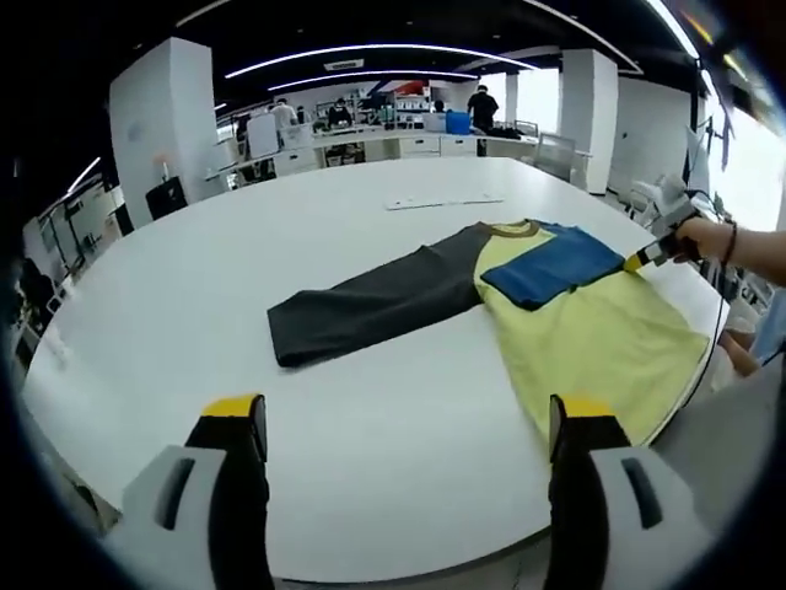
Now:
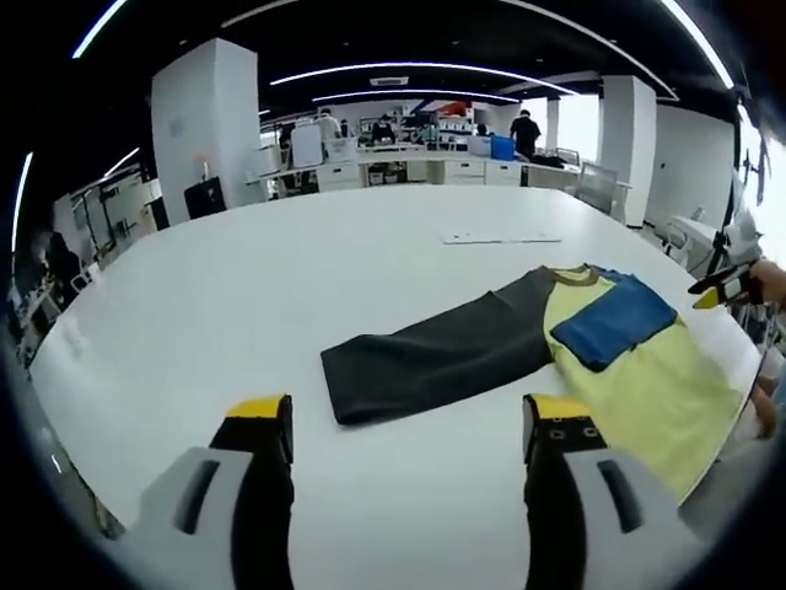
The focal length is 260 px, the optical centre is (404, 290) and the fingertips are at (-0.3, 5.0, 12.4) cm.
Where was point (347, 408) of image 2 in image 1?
[288, 350]
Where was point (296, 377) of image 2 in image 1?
[247, 336]
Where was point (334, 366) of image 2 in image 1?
[278, 320]
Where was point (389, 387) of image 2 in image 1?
[328, 332]
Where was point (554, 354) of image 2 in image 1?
[482, 295]
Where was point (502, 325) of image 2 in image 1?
[434, 273]
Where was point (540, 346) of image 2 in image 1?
[469, 287]
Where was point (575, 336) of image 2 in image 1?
[507, 279]
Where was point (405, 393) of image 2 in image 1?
[342, 336]
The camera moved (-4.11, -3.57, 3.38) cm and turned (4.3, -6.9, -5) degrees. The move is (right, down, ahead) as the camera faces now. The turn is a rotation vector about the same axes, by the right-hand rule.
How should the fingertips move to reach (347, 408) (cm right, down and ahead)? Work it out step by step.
In image 1: (288, 350)
Lens distortion: too large to triangulate
Depth by eye ~ 22.1 cm
Right of the camera ~ -5.3 cm
Down from the camera ~ 10.9 cm
Offset = (right, down, depth) - fingertips = (-5.3, 10.9, 22.1) - (-0.3, 5.0, 12.4) = (-5.0, 5.9, 9.7) cm
Is that point where the fingertips would close? no
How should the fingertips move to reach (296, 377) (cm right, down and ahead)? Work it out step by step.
In image 1: (247, 336)
Lens distortion: too large to triangulate
Depth by eye ~ 26.5 cm
Right of the camera ~ -12.2 cm
Down from the camera ~ 9.9 cm
Offset = (right, down, depth) - fingertips = (-12.2, 9.9, 26.5) - (-0.3, 5.0, 12.4) = (-11.9, 4.9, 14.1) cm
Is that point where the fingertips would close? no
